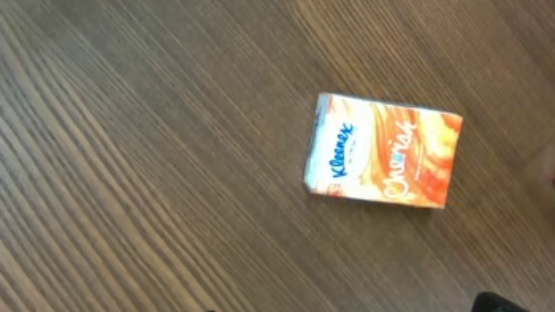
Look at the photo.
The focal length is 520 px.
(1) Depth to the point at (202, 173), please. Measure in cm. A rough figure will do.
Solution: about 28cm
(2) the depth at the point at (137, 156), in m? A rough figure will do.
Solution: about 0.27m
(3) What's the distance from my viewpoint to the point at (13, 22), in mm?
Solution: about 254mm
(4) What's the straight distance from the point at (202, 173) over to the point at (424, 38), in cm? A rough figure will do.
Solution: about 15cm
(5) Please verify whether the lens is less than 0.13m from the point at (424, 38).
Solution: no
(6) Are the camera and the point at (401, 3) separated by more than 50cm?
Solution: no
